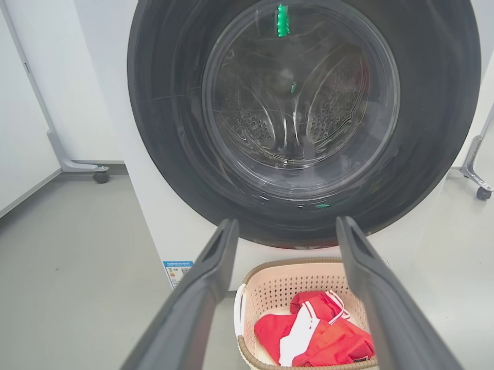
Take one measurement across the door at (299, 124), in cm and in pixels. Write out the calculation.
Physical span ≈ 44.2 cm
Endpoints: (136, 124), (470, 124)
Apparent span = 470 - 136 = 334 px
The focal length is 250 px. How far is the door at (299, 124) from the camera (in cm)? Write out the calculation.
Distance = focal length × physical span / apparent span = 250 × 44.2 / 334 = 33.1 cm
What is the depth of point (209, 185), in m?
0.41
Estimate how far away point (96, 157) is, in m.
0.92
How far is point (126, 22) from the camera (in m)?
0.30
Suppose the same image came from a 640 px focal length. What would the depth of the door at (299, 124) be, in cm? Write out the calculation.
Distance = focal length × physical span / apparent span = 640 × 44.2 / 334 = 84.7 cm
